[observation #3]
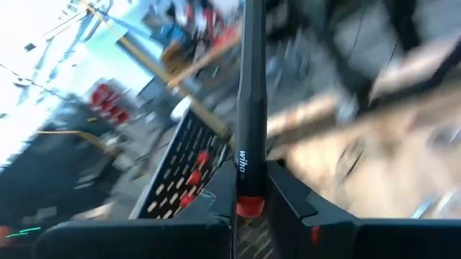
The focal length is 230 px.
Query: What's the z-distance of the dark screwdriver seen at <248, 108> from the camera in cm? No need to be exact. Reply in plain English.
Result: About 10 centimeters from the camera.
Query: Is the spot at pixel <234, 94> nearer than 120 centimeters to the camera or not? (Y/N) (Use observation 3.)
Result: N
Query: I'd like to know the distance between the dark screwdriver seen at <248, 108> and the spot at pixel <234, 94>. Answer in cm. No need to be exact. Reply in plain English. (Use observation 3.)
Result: About 289 centimeters apart.
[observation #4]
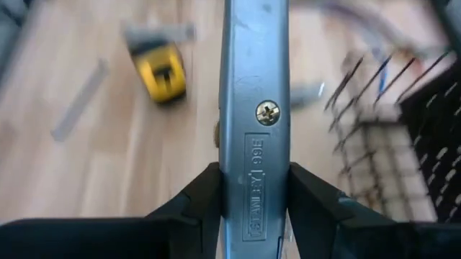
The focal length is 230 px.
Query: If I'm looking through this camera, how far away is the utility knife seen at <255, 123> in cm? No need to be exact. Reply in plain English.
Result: It's about 9 centimeters away.
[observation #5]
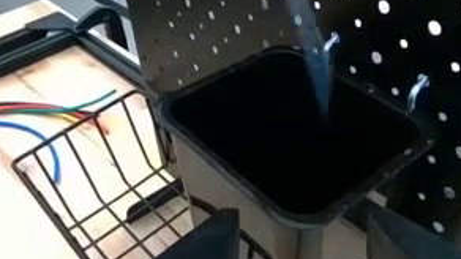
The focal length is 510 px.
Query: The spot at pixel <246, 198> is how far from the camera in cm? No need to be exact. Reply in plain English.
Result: 19 centimeters, roughly.
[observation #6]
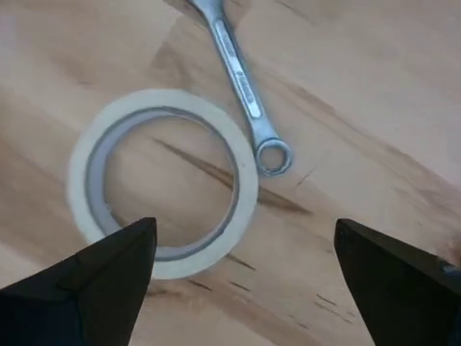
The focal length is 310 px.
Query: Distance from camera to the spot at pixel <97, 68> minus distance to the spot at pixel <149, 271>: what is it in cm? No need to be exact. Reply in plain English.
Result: About 8 centimeters further away.
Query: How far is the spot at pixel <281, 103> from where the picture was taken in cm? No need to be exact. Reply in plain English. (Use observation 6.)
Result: Its depth is about 18 centimeters.
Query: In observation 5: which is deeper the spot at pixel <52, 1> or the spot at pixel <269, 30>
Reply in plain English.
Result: The spot at pixel <52, 1> is the farther one.
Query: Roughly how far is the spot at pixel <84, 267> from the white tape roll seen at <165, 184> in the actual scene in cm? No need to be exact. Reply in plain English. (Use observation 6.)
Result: Straight line: 11 centimeters.
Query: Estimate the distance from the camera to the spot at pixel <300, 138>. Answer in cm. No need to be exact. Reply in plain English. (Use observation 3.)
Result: 82 centimeters, roughly.
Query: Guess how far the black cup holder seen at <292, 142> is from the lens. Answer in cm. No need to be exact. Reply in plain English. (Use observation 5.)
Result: That's 26 centimeters.
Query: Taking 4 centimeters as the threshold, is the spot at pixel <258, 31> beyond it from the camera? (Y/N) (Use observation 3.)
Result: Y
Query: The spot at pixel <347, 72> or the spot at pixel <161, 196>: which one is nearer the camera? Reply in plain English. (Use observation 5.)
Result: The spot at pixel <347, 72> sits closer.
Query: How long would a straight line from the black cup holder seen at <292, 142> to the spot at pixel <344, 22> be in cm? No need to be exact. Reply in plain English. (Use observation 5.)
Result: Somewhere around 6 centimeters.
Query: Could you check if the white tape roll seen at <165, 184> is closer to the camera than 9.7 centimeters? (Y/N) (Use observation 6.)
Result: N
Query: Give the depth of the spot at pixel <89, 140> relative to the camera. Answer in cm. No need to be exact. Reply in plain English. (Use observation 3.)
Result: About 237 centimeters from the camera.
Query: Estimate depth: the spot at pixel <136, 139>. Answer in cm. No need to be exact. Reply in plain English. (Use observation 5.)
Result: Somewhere near 60 centimeters.
